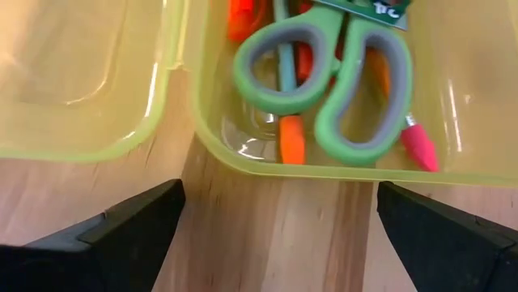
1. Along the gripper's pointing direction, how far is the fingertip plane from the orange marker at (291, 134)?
Approximately 0.8 cm.
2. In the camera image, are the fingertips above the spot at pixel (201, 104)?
No.
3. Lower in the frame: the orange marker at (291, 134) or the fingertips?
The fingertips.
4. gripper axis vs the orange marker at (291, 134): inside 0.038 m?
Yes.
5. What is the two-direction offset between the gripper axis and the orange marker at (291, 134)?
Right: 0.3 cm, then up: 2.3 cm.
